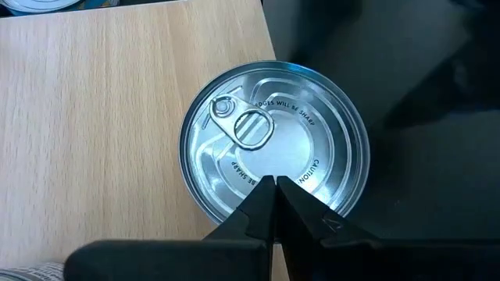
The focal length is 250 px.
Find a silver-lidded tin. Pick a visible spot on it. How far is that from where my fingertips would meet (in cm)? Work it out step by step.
Where the fingertips would meet: pixel (275, 187), depth ≈ 11.0 cm
Silver-lidded tin: pixel (273, 140), depth ≈ 12.3 cm
Ahead = object depth − fingertip depth = 12.3 − 11.0 = 1.3 cm
Right of the fingertips ≈ 0.0 cm
Down from the fingertips ≈ -2.0 cm
Distance = √(ahead² + right² + down²) = √(1.3² + 0.0² + (-2.0)²) = 2.4 cm
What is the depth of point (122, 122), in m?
0.15
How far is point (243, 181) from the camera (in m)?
0.12
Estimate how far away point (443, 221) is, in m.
0.17
